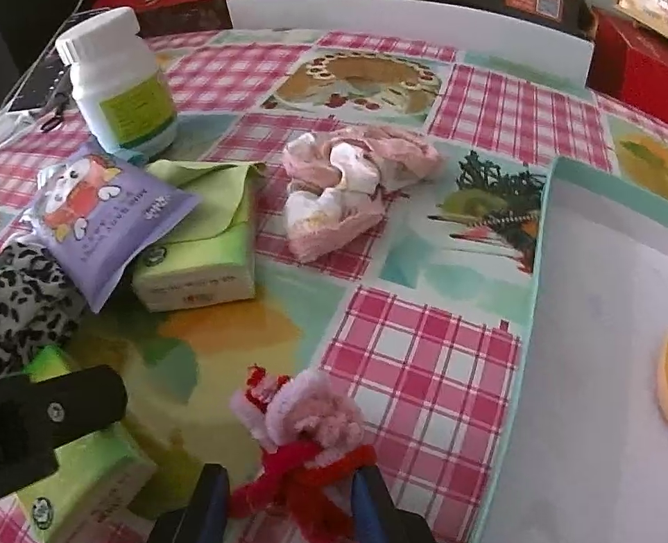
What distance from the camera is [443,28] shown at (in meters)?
0.38

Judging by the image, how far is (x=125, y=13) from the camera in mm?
200

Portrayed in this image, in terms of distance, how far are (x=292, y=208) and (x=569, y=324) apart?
0.417ft

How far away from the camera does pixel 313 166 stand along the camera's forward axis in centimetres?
19.3

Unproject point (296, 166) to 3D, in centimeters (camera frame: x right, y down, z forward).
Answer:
(-1.6, -4.9, 19.4)

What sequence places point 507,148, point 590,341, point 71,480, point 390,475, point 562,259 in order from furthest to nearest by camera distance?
point 507,148, point 562,259, point 590,341, point 390,475, point 71,480

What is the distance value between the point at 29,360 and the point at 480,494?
0.589 feet

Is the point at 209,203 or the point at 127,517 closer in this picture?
the point at 127,517

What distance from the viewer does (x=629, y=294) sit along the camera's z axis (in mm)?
169

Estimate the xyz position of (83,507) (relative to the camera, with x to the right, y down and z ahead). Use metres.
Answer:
(-0.076, 0.069, 0.098)

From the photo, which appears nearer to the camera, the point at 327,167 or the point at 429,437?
the point at 429,437

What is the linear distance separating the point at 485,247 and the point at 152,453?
16.6 cm

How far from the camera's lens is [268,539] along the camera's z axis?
0.379 ft

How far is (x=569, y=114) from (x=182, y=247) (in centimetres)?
29.2

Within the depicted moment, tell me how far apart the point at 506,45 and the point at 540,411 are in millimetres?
381

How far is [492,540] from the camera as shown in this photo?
0.354 ft

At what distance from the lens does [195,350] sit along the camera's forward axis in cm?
16.1

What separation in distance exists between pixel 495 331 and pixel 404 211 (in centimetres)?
7.5

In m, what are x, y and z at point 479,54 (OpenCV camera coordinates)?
(0.135, -0.204, 0.341)

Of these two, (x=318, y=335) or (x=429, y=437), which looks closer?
(x=429, y=437)

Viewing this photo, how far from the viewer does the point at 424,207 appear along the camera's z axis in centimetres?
20.9

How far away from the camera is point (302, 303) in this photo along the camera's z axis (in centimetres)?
17.3

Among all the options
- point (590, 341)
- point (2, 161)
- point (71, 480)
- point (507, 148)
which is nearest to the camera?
point (71, 480)
